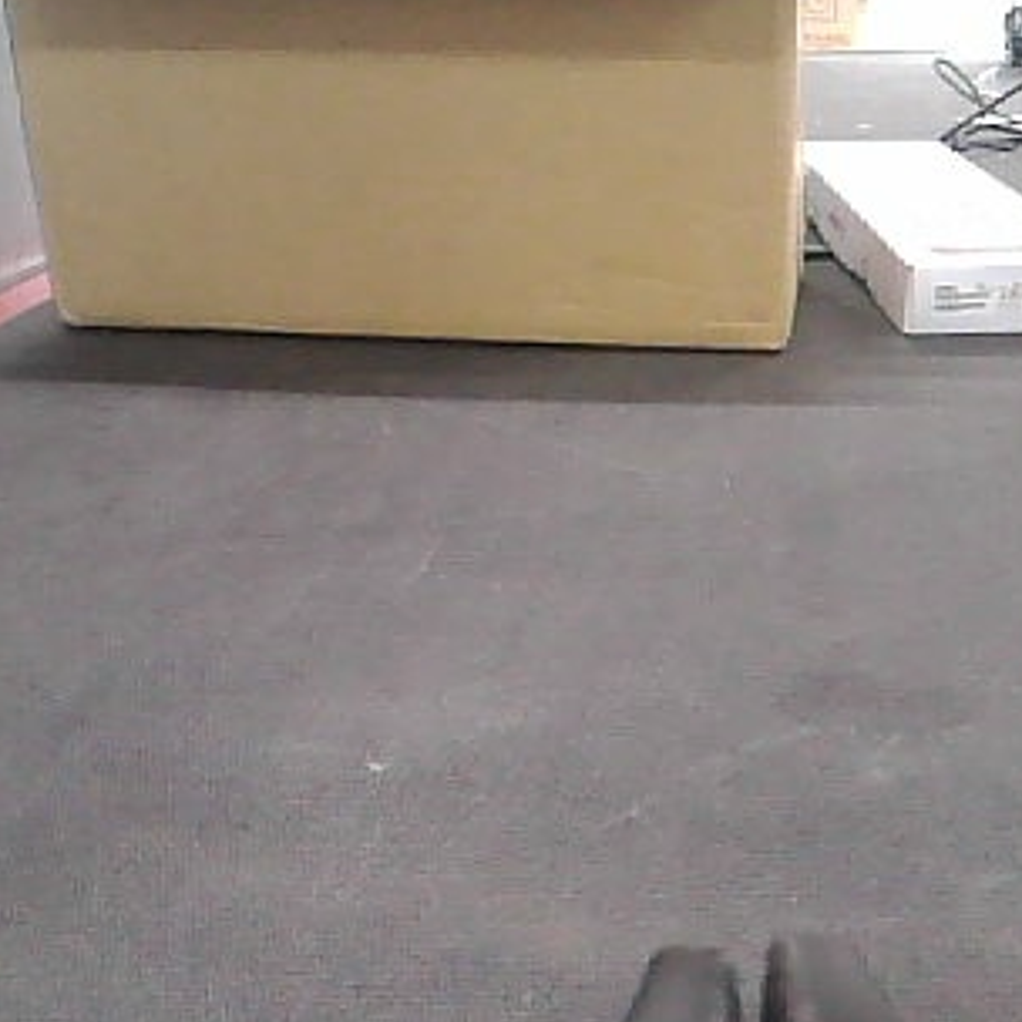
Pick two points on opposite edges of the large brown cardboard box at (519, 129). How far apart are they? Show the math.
Physical span ≈ 45.0 cm
Edges: (25, 129), (798, 129)
Span in the image = 798 − 25 = 773 px
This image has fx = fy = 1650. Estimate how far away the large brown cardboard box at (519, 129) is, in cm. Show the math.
Depth = focal length × physical span / span in the image = 1650 × 45.0 / 773 = 96.1 cm
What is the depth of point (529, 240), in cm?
98.4
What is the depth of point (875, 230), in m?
1.130
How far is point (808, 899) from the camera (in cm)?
45.4
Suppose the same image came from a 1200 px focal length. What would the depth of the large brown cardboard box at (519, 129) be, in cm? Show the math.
Depth = focal length × physical span / span in the image = 1200 × 45.0 / 773 = 69.9 cm
